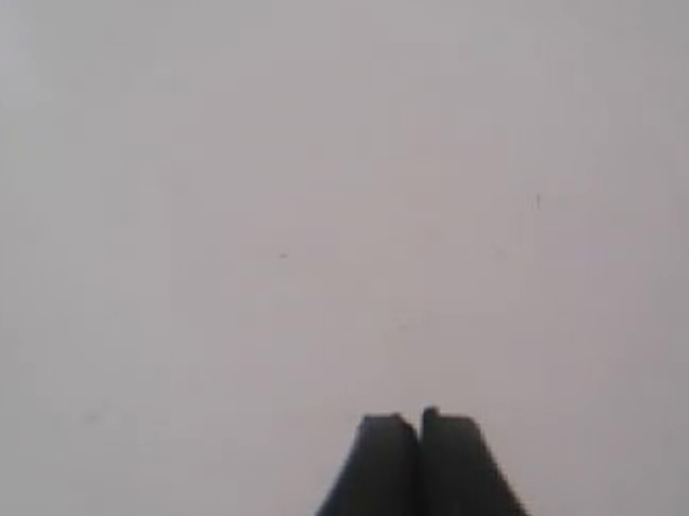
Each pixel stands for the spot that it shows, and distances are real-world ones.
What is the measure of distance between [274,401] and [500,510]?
0.196 m

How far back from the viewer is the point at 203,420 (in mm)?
285

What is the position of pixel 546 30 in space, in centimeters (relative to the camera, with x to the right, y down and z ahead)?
(8.1, -9.1, 40.9)

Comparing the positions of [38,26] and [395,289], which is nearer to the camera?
[395,289]

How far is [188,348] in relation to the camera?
11.94 inches

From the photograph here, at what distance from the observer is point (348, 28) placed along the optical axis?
42.2 cm

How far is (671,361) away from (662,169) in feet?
0.277

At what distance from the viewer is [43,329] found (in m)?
0.314

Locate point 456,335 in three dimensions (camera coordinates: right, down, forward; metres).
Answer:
(0.032, 0.022, 0.299)

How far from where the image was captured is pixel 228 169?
1.189 feet

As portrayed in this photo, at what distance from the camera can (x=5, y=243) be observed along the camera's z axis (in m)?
0.343

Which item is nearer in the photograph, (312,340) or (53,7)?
(312,340)

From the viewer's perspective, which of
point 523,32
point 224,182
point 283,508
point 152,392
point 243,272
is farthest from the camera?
point 523,32

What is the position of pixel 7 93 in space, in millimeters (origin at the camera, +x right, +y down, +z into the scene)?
(-129, -63, 406)

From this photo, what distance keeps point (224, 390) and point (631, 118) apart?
0.177 metres

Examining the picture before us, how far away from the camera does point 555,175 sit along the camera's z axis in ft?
1.137

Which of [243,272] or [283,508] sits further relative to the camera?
[243,272]

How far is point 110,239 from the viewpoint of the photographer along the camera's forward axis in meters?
0.341

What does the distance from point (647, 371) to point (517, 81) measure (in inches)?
5.66

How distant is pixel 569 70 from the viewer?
39.0 cm

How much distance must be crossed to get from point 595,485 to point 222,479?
0.094 meters

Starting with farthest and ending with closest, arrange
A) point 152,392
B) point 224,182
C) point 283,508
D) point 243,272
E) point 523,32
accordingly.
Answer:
point 523,32
point 224,182
point 243,272
point 152,392
point 283,508

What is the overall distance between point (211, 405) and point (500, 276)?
0.308 ft
